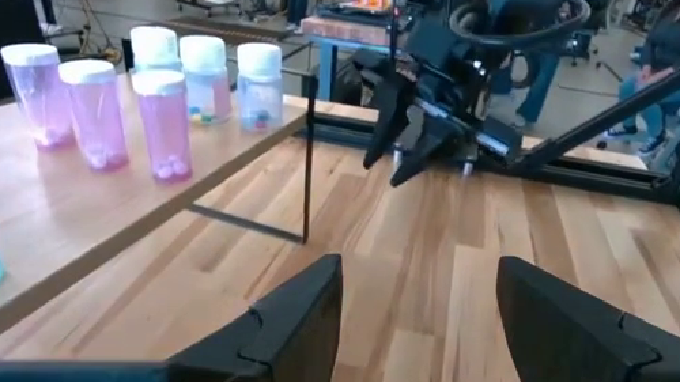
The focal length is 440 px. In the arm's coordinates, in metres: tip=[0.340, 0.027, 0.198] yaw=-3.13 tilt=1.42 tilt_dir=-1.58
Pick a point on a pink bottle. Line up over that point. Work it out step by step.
Pink bottle: pixel (159, 83)
Spot straight below the gripper: below the image
Offset right in the image ≈ -0.146 m
Offset up in the image ≈ 0.175 m
Image right, in the arm's axes = (cos(yaw), sin(yaw)) = (cos(-3.13), sin(-3.13)) = (-1.000, -0.012)
Image up, in the arm's axes = (-sin(yaw), cos(yaw)) = (0.012, -1.000)
Move = offset right × image right + offset up × image up = -0.146 × (-1.000, -0.012) + 0.175 × (0.012, -1.000) = (0.148, -0.173) m
Goal = tip + move = (0.340, 0.027) + (0.148, -0.173) = (0.488, -0.146) m
Length of the move = √(0.148² + (-0.173)²) = 0.228 m
Lined up before the move (within 0.02 m)? 0.228 ≥ 0.02, so no
